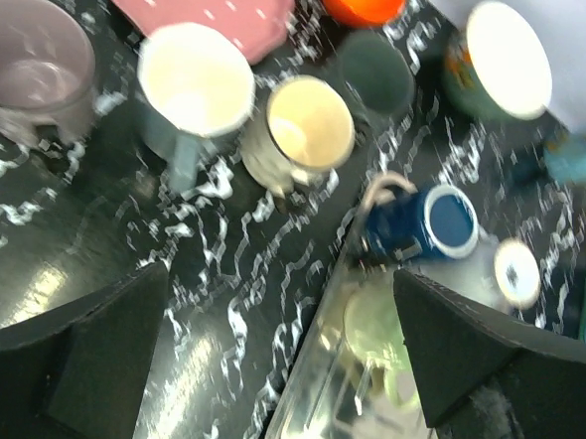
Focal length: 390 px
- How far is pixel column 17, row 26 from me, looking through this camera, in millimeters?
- I'd estimate 270 mm.
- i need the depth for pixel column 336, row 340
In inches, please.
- It's 15.9 in away.
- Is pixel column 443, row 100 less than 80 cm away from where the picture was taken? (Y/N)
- Y
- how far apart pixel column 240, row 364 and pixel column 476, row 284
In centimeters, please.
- My estimate is 25.4 cm.
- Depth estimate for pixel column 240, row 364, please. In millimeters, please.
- Maybe 362 mm.
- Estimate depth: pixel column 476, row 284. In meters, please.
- Approximately 0.406 m.
